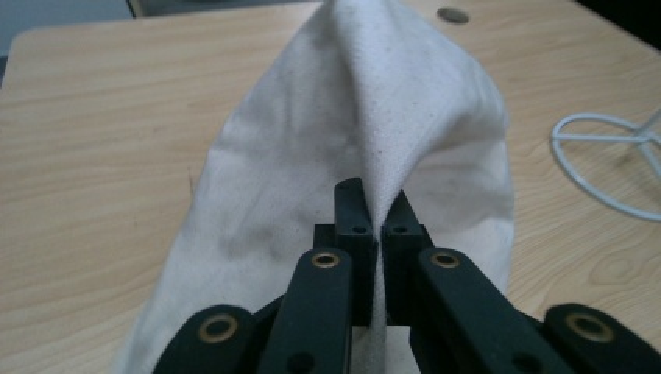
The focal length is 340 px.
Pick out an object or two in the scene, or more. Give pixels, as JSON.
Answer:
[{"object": "fabric", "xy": [351, 147]}]

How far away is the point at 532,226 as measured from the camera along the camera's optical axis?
0.278 m

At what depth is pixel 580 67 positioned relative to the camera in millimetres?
439

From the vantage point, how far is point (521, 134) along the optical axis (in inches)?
13.68

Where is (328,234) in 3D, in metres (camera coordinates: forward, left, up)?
(0.094, 0.001, -0.013)

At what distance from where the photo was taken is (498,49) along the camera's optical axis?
1.473 ft

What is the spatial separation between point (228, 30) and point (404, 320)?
1.414 feet

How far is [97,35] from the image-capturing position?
15.25 inches

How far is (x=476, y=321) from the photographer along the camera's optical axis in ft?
0.177

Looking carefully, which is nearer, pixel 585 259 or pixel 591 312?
pixel 591 312

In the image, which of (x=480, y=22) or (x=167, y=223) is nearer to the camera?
(x=167, y=223)

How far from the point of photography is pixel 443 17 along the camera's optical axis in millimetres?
489

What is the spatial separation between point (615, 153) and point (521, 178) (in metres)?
0.122

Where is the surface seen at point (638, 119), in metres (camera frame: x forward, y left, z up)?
(0.382, -0.350, 0.077)

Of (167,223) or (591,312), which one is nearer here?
(591,312)

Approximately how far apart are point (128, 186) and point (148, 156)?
32 mm

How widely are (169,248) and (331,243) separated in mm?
189

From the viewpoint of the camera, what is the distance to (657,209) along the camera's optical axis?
30.2 cm
